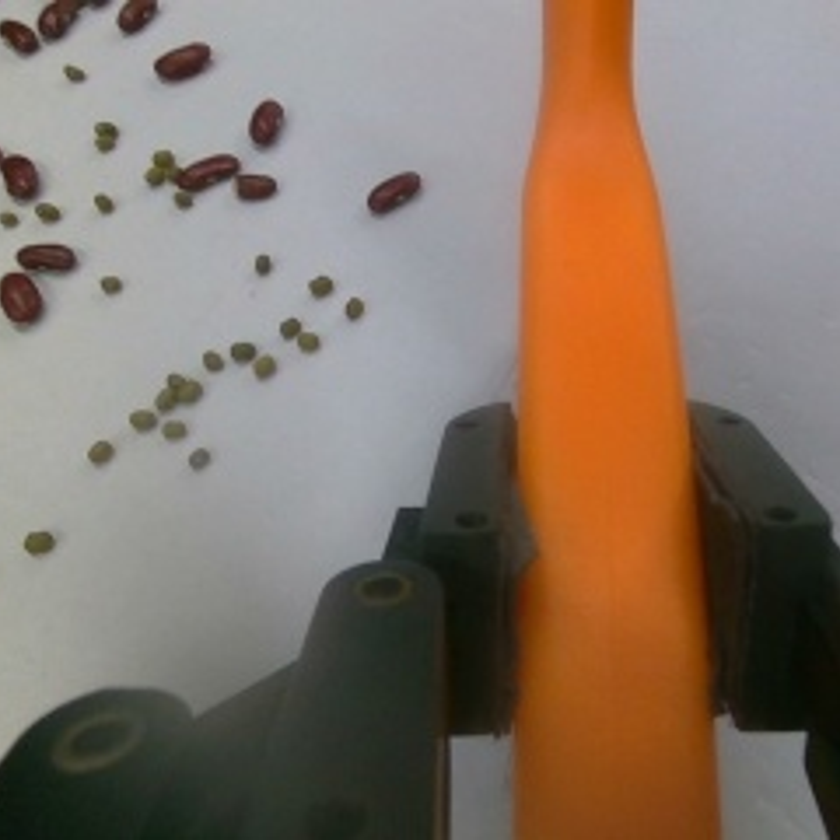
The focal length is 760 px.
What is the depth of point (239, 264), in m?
0.195
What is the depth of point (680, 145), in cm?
21.4
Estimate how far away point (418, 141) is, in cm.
21.6
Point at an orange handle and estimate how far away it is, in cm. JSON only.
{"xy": [614, 743], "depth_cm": 7.1}
